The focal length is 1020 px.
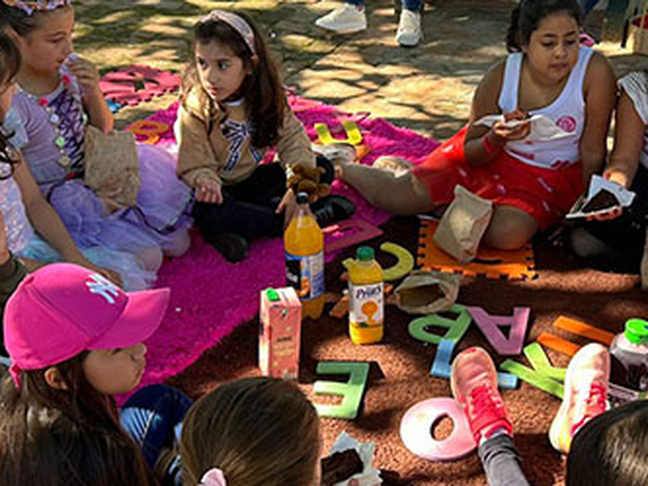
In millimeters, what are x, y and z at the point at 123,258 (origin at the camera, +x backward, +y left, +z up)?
(-4311, 818, -63)

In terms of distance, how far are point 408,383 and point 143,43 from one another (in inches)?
151

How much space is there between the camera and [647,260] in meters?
4.13

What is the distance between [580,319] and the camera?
4.06 meters

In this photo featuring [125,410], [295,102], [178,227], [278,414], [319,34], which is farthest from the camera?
[319,34]

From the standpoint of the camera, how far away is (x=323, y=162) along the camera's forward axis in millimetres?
4794

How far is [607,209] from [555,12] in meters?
0.88

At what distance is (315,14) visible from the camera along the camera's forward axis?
23.8 ft

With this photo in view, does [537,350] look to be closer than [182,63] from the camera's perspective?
Yes

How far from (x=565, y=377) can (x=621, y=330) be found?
1.49ft

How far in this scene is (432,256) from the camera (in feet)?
14.7

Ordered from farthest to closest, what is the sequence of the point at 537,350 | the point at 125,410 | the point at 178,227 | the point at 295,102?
the point at 295,102
the point at 178,227
the point at 537,350
the point at 125,410

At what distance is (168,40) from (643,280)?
3.85m

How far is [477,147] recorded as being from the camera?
180 inches

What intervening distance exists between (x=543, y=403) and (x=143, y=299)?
168cm

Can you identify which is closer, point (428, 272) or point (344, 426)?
point (344, 426)

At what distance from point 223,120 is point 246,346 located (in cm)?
115

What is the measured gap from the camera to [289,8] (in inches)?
289

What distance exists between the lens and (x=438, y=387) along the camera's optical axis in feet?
12.2

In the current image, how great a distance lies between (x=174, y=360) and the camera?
3878mm

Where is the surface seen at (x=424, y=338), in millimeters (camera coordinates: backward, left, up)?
(-3959, -392, -372)

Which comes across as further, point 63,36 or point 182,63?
point 182,63

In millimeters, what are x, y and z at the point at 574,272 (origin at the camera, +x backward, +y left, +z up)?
(-4383, -1094, -128)
